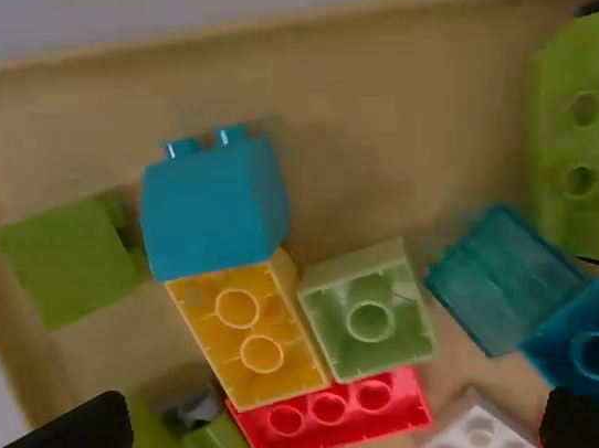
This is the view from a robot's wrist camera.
If the arm was aimed at the blue block @ column 210, row 210 but stopped at the pale green block @ column 370, row 313, on which side of its target did it miss, left or right?
A: left B: right
-> B
Which has less clearance from the photo's top edge, the red block @ column 332, row 413 or the blue block @ column 210, row 210?
A: the blue block B: the red block
-> A
If the photo is rotated 180 degrees, on which side of the yellow block @ column 239, row 326 does the red block @ column 332, row 413 appear, right or left?
A: left B: right
-> A
If this image had been mistakenly mirrored left-to-right, on which side of the red block @ column 332, row 413 would the yellow block @ column 239, row 326 appear, right or left?
A: left B: right
-> B
If sunlight bounced off a mirror at the blue block @ column 210, row 210 and landed on the pale green block @ column 370, row 313, which way in the frame would the reflected light travel, right or left?
A: right B: left
-> A
Reading the picture upward from its lower edge, which comes last, the yellow block @ column 239, row 326 or the blue block @ column 210, row 210?
A: the yellow block B: the blue block
-> B
